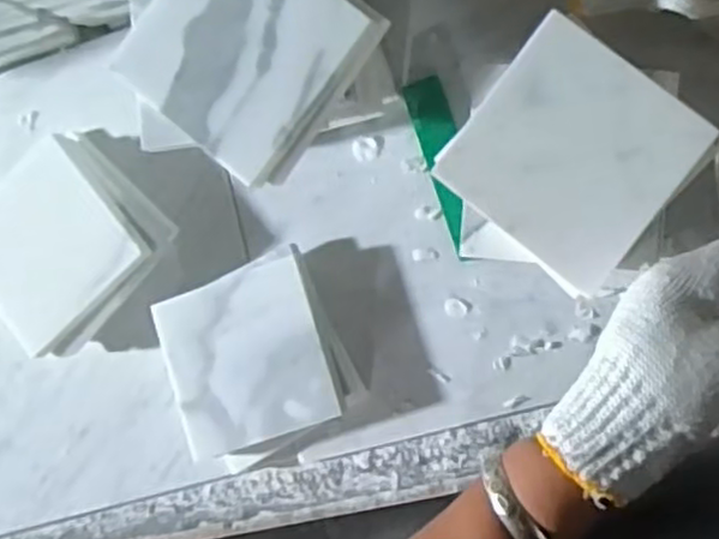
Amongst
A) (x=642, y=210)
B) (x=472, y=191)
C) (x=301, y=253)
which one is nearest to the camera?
(x=642, y=210)

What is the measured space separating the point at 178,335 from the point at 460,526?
10.17 inches

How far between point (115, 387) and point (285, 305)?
0.503ft

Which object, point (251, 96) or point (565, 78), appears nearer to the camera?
point (565, 78)

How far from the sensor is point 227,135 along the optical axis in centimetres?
41.0

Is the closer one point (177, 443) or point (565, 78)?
point (565, 78)

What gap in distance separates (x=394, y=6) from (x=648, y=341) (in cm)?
29.5

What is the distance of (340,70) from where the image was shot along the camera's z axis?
0.391m

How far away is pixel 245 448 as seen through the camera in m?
0.519

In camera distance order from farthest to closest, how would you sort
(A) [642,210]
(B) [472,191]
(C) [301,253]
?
(C) [301,253], (B) [472,191], (A) [642,210]

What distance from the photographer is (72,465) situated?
60.9 cm

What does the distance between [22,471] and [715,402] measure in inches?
19.35

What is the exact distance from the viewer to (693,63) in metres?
0.426

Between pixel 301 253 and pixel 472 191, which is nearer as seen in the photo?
pixel 472 191

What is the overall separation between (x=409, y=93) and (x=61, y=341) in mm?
275

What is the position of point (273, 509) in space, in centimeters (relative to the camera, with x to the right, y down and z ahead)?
(-5.0, 15.8, 56.2)

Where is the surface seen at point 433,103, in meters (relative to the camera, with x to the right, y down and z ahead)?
(0.048, -0.103, 0.484)

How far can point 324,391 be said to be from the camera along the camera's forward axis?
0.496 m

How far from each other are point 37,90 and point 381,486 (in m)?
0.360

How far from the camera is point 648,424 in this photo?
0.986 ft

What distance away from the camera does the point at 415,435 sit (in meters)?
0.510

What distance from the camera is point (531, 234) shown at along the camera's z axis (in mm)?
373

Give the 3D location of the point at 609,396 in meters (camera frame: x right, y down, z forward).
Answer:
(0.103, 0.053, 0.311)
